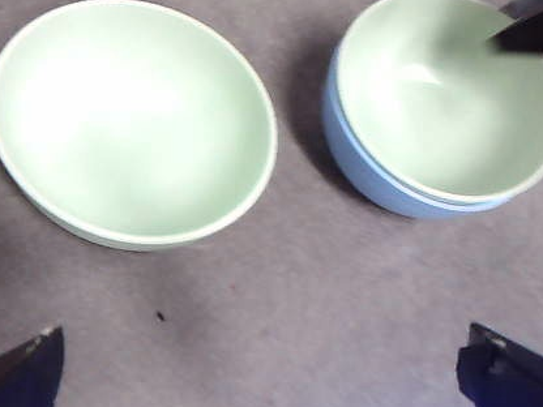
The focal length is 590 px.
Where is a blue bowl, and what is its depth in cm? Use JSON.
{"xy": [370, 179], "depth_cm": 34.5}
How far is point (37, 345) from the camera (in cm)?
11.3
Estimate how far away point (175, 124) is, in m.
0.34
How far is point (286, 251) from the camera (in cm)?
35.2
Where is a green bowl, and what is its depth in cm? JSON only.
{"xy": [132, 124], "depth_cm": 34.1}
